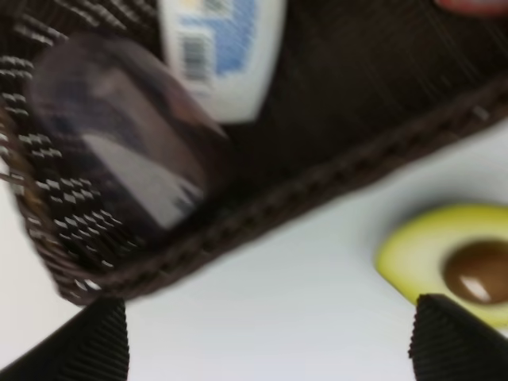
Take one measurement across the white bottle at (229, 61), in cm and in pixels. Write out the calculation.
Actual size ≈ 5.6 cm
Endpoints: (167, 61), (275, 61)
Size in the image = 275 − 167 = 108 px
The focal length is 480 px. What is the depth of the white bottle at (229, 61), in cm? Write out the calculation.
Depth = focal length × actual size ÷ size in the image = 480 × 5.6 ÷ 108 = 24.9 cm
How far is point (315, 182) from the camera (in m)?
0.189
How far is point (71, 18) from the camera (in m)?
0.280
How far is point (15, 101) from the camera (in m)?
0.247
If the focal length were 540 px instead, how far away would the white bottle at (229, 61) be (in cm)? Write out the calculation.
Depth = focal length × actual size ÷ size in the image = 540 × 5.6 ÷ 108 = 28.0 cm
